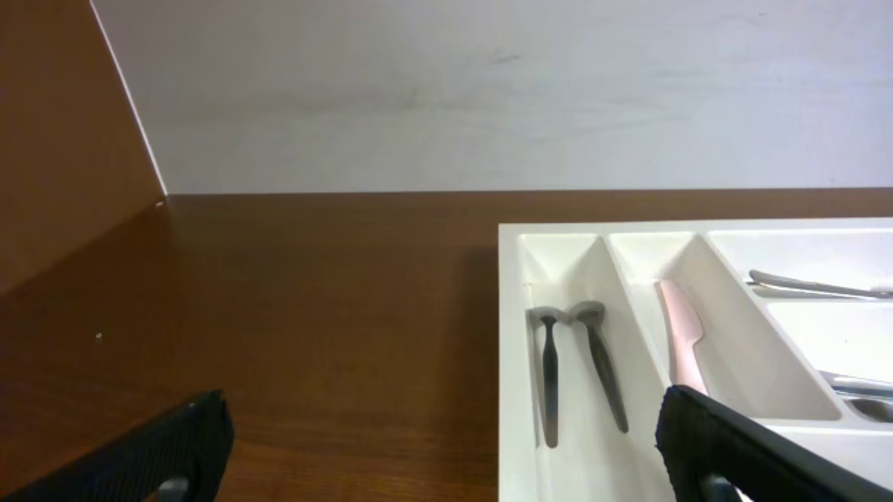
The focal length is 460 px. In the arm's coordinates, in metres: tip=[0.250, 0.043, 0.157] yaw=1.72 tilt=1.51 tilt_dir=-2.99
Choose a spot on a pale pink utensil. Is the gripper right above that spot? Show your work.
Pale pink utensil: at (687, 332)
Going straight down, the gripper lands: below the image
Error right in the image ≈ 0.174 m
Error up in the image ≈ 0.202 m
Image right, in the arm's axes = (cos(yaw), sin(yaw)) = (cos(1.72), sin(1.72)) = (-0.149, 0.989)
Image up, in the arm's axes = (-sin(yaw), cos(yaw)) = (-0.989, -0.149)
Move = error right × image right + error up × image up = 0.174 × (-0.149, 0.989) + 0.202 × (-0.989, -0.149) = (-0.226, 0.142) m
New position = tip + move = (0.250, 0.043) + (-0.226, 0.142) = (0.024, 0.185) m
Length of the move = √((-0.226)² + 0.142²) = 0.267 m
Lined up (within 0.02 m)? 0.267 ≥ 0.02, so no
